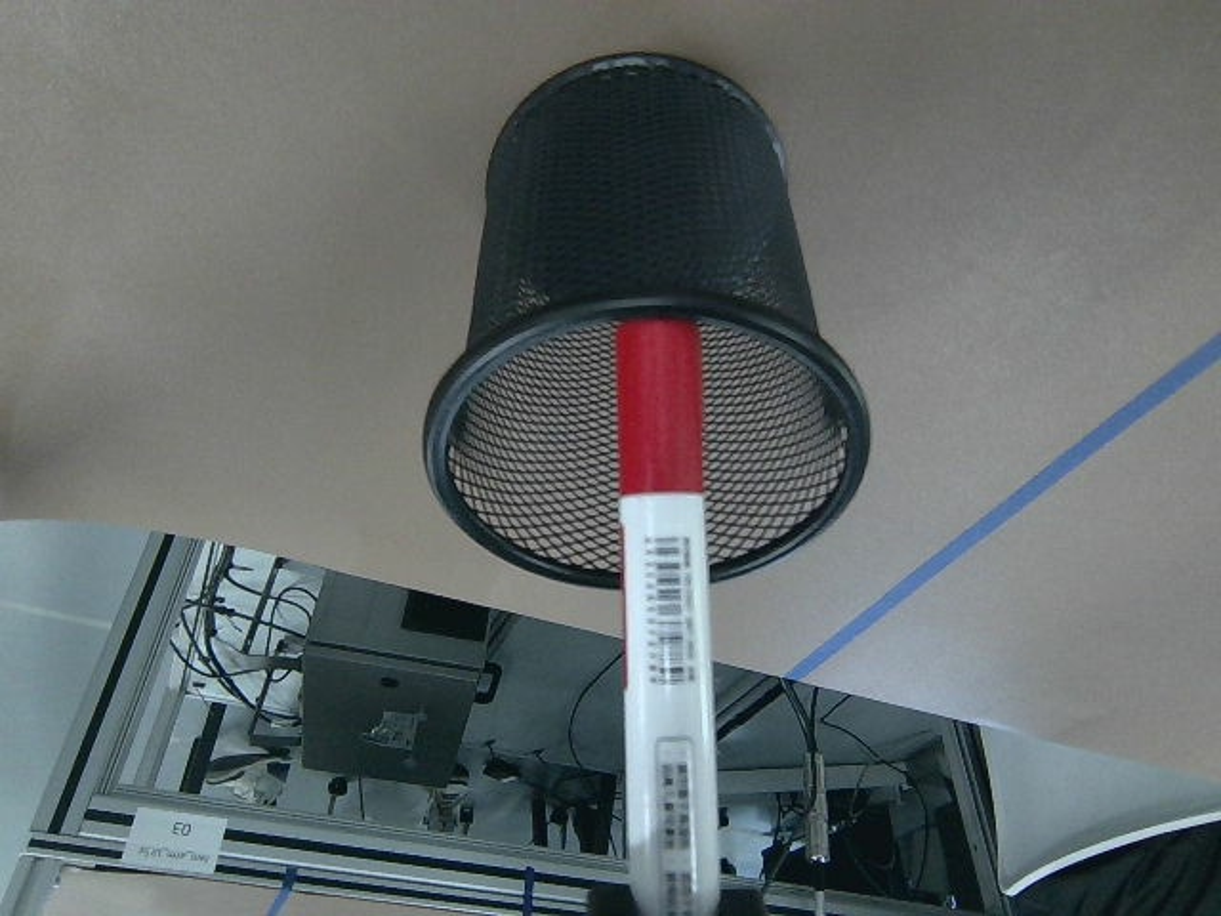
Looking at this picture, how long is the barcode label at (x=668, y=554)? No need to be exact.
0.02 metres
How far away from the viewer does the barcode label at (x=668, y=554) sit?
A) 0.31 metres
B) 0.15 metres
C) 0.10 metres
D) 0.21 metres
B
